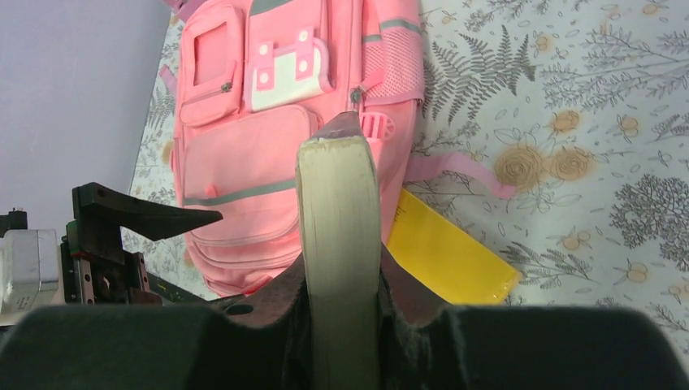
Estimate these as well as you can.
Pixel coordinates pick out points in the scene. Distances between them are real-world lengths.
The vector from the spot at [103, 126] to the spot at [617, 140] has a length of 90.1 centimetres.
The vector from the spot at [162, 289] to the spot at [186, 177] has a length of 26.7 centimetres.
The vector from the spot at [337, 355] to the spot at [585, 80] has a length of 33.2 centimetres.
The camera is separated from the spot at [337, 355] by 9.0 centimetres.
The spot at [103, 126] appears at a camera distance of 76.2 centimetres.
